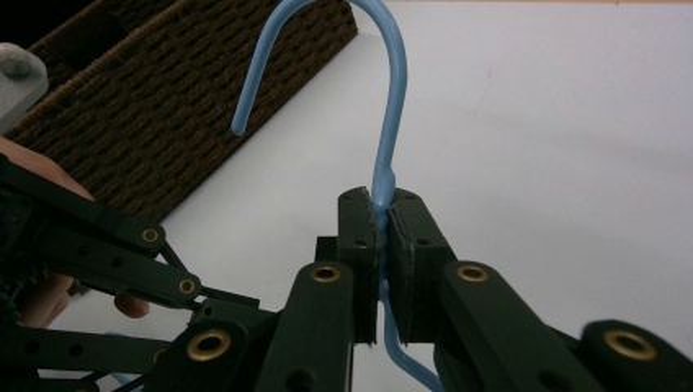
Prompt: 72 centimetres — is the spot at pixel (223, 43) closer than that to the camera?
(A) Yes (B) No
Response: (A) Yes

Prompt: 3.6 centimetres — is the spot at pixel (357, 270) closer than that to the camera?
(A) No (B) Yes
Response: (A) No

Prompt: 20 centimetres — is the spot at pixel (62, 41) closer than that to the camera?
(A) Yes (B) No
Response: (B) No

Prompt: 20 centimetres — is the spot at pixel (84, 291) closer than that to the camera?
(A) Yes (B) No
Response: (B) No

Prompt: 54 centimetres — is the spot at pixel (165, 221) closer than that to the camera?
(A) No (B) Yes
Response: (B) Yes

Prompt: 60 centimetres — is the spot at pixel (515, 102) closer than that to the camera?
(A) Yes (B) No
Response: (A) Yes

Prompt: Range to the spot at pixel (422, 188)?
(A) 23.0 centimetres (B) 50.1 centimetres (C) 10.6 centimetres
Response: (A) 23.0 centimetres

